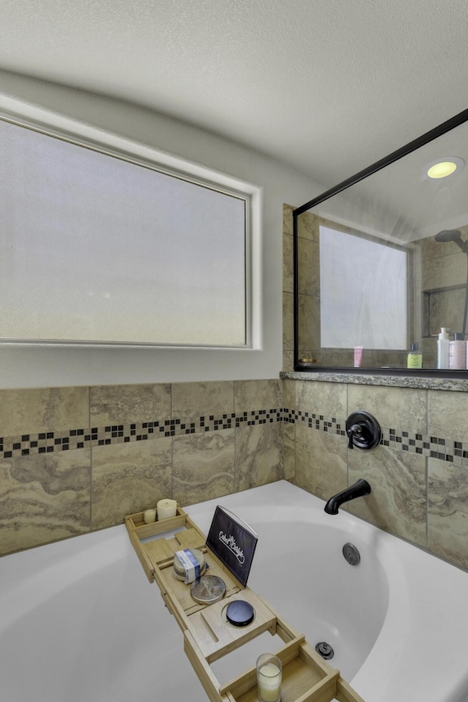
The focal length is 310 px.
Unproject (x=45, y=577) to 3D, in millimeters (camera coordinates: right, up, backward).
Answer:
(-628, -755, -1031)

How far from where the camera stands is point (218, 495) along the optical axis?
1592 millimetres

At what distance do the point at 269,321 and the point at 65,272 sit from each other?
104cm

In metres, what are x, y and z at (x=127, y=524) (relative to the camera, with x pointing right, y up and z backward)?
(-0.45, -0.73, -1.31)

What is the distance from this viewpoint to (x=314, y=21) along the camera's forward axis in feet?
3.56

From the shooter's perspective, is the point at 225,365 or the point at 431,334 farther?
the point at 225,365

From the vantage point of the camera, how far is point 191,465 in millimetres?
1512

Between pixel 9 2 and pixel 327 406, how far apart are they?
1886mm

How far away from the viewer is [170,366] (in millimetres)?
1479

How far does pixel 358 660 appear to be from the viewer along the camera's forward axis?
1.10 meters

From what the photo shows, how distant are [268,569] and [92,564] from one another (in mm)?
730

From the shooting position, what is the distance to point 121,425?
1.35 m

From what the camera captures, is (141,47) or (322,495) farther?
(322,495)

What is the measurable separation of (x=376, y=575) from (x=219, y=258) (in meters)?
1.58

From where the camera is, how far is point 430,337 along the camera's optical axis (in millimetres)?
1329

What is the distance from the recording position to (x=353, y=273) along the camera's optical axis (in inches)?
66.7

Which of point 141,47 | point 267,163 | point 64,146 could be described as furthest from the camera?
point 267,163

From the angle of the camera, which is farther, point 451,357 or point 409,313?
point 409,313

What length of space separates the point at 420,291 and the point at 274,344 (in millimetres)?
759

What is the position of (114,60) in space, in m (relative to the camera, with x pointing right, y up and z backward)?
(-0.45, 1.09, -1.21)

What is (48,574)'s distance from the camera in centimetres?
104

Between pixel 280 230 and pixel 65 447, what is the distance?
5.14 ft

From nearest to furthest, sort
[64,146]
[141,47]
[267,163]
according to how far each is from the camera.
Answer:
1. [141,47]
2. [64,146]
3. [267,163]
